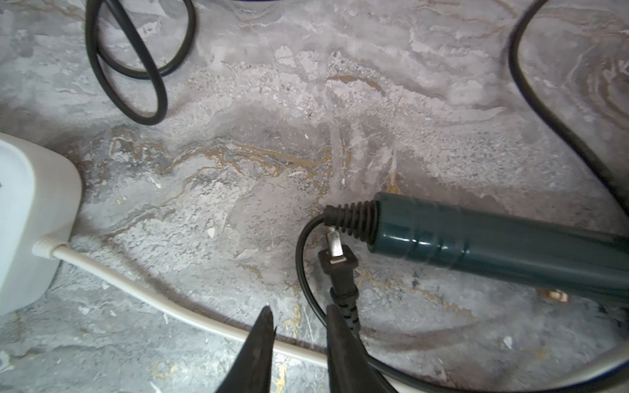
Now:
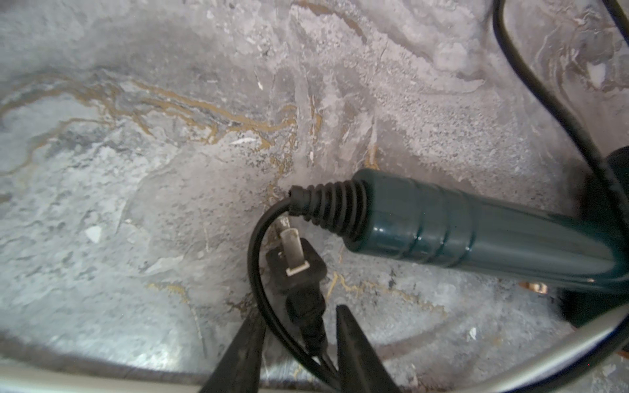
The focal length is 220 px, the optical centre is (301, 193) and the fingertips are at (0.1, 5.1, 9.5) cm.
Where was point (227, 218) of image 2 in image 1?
[285, 225]
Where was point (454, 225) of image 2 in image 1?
[449, 234]
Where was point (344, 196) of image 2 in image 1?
[361, 212]
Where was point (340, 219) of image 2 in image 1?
[358, 228]
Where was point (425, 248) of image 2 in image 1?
[425, 250]
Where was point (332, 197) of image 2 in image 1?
[353, 212]
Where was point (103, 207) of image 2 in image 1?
[216, 216]
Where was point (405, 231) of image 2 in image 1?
[407, 237]
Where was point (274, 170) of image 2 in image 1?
[316, 192]
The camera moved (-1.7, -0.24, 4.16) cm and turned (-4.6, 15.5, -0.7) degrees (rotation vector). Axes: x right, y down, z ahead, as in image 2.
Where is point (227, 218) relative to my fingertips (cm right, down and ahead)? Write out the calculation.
In image 1: (285, 225)
Lens distortion: small, but non-square pixels can throw off triangulation
Depth by eye ≈ 9.8 cm
Right of the camera = (x − centre x) × depth ÷ focal length = (227 − 301) × 9.8 ÷ 220 = -3.3 cm
Down from the camera = (y − centre y) × depth ÷ focal length = (218 − 193) × 9.8 ÷ 220 = 1.1 cm
From the fingertips = (right, down, depth) − fingertips = (-3.3, 1.1, 9.8) − (0.1, 5.1, 9.5) = (-3.4, -4.0, 0.3) cm
Between the fingers? no
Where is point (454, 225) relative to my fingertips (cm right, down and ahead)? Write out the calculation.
In image 1: (449, 234)
Lens distortion: small
With the camera's turn undone = (449, 234) rotated by (4.6, -15.5, 0.7) degrees = (373, 213)
Parallax in x = 373 − 454 = -81 px
Pixels from centre = 373 − 301 = 72 px
Depth = (focal length × move right − pixels from centre × move ahead) ÷ parallax = (220 × (-1.7) − 72 × 4.16) ÷ (-81) = (-374 − 299.52) ÷ (-81) = -673.52 ÷ (-81) = 8.3 cm
Right of the camera = (x − centre x) × depth ÷ focal length = (454 − 301) × 8.3 ÷ 220 = 5.8 cm
Down from the camera = (y − centre y) × depth ÷ focal length = (225 − 193) × 8.3 ÷ 220 = 1.2 cm
From the fingertips = (right, down, depth) − fingertips = (5.8, 1.2, 8.3) − (0.1, 5.1, 9.5) = (5.7, -3.9, -1.2) cm
Between the fingers? no
